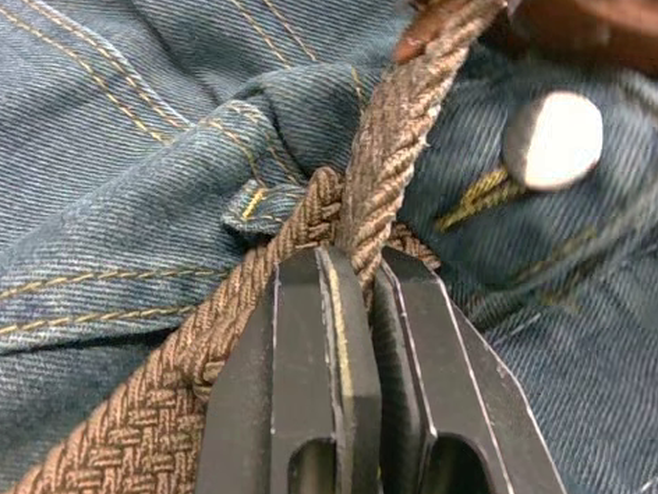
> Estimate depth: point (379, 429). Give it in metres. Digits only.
0.06
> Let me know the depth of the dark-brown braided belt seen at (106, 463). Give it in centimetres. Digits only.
8
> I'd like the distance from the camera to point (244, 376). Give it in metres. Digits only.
0.06
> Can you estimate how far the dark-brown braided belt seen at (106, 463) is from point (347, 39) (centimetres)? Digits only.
10
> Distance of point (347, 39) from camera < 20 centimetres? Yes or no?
yes
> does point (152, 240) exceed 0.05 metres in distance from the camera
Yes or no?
yes
